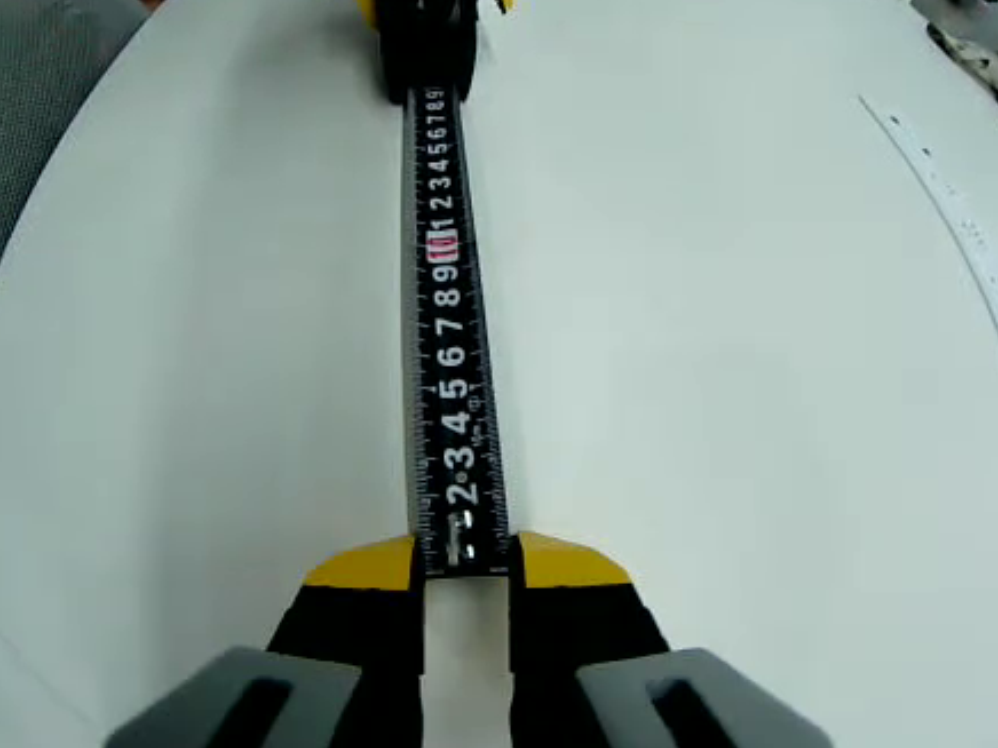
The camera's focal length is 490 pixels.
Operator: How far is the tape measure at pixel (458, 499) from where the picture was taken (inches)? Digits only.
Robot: 4.6
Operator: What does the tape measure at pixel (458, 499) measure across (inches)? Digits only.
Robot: 0.9
